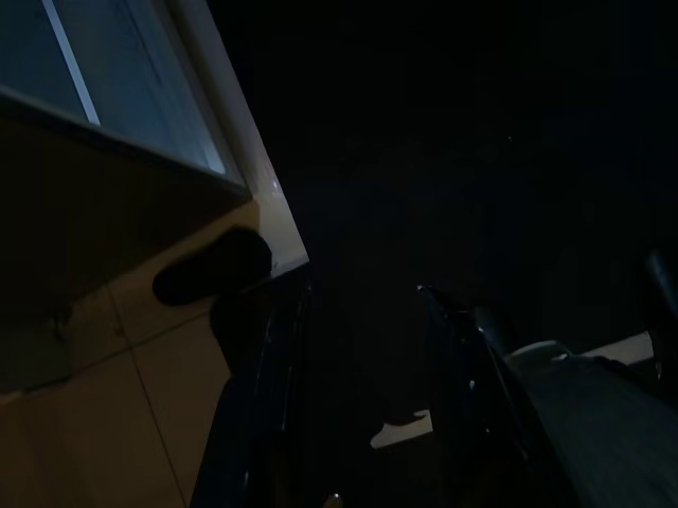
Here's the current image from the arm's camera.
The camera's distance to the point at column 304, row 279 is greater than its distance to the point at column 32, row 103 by 0.368 metres.
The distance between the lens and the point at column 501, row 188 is 0.651 metres.
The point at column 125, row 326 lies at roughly 0.810 metres from the camera.
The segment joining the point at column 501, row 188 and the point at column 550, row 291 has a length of 0.168 metres.
